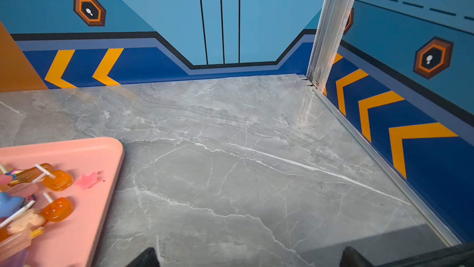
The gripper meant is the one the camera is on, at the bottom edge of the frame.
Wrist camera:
[request] gap between jaw tips and the pink tray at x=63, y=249 (cm)? Reply in plain English.
[reply] 18.3cm, roughly.
